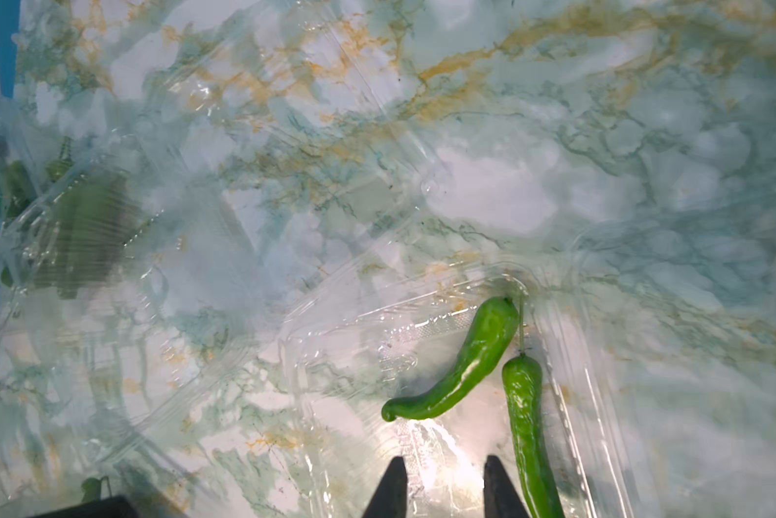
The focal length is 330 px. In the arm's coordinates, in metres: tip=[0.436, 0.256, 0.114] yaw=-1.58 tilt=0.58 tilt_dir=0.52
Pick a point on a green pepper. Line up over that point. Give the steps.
Green pepper: at (493, 325)
Going straight down, the gripper lands at: (434, 475)
Offset right in the picture ≈ 0.007 m
Offset up in the picture ≈ 0.035 m
Picture right, in the arm's axes = (cos(yaw), sin(yaw)) = (cos(-1.58), sin(-1.58)) = (-0.009, -1.000)
Picture up, in the arm's axes = (-sin(yaw), cos(yaw)) = (1.000, -0.009)
Move = offset right × picture right + offset up × picture up = 0.007 × (-0.009, -1.000) + 0.035 × (1.000, -0.009) = (0.035, -0.007) m
Goal = tip + move = (0.436, 0.256) + (0.035, -0.007) = (0.471, 0.249) m
Distance to move = √(0.035² + (-0.007)²) = 0.036 m
Already lined up (within 0.02 m)? 0.036 ≥ 0.02, so no
